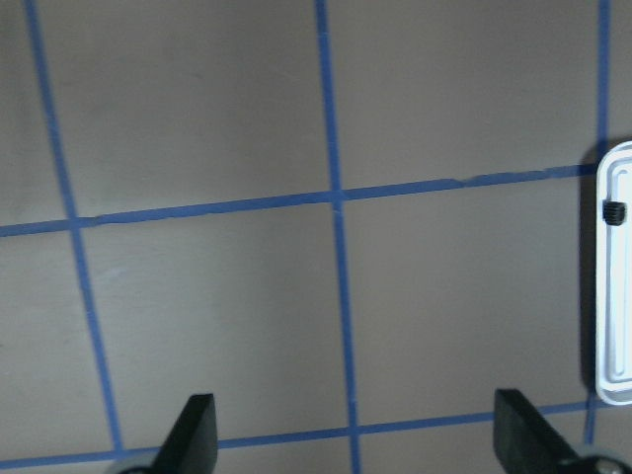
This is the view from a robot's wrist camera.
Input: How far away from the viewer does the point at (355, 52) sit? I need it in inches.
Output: about 15.3in
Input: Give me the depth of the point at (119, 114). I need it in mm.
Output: about 395mm
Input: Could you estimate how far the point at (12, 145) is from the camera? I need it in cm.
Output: about 39.9cm
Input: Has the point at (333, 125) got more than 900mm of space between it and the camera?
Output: no
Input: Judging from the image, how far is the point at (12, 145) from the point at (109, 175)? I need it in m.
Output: about 0.086m
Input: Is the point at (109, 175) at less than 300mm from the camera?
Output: no
